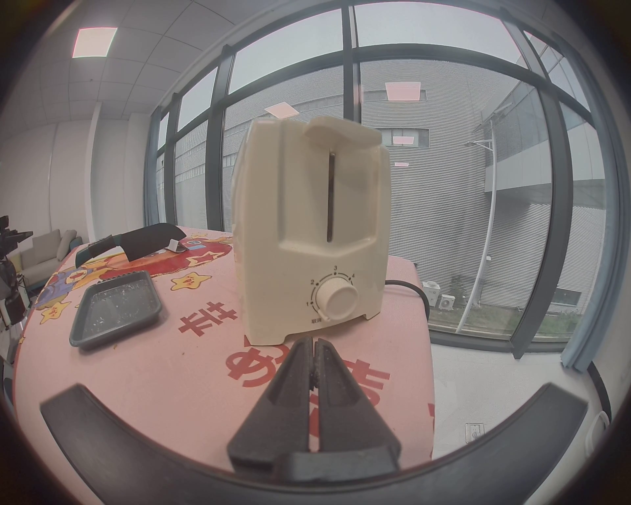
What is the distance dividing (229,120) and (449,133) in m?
1.94

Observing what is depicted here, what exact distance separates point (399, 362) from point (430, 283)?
1.07m

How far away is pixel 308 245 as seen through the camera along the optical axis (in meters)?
0.12

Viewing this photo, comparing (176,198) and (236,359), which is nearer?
(236,359)

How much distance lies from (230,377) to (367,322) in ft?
0.42

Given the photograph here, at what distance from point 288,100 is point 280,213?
5.090 ft

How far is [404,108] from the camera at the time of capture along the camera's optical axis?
0.77 m

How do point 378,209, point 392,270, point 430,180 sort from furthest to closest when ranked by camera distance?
point 430,180 > point 392,270 > point 378,209

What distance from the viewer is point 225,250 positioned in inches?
14.99

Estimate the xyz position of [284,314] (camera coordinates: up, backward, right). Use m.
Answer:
(-0.046, -0.120, -0.022)

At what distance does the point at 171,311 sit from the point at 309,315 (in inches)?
6.14

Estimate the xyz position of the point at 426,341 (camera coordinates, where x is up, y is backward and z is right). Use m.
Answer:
(-0.081, -0.128, 0.102)

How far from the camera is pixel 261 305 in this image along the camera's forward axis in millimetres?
113

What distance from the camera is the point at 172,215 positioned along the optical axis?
2.27 meters

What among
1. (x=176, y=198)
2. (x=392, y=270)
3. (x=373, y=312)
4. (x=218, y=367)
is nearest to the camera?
(x=218, y=367)

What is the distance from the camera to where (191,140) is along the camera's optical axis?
1.74 m

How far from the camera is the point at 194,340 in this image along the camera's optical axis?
0.12 meters

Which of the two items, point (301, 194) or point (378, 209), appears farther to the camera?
point (378, 209)

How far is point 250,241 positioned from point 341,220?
0.07 meters

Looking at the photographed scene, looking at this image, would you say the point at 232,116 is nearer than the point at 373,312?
No

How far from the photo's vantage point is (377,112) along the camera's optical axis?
84.3 cm

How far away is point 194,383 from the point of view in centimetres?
8.1

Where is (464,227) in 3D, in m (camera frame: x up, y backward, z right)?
(0.142, -0.779, 0.859)
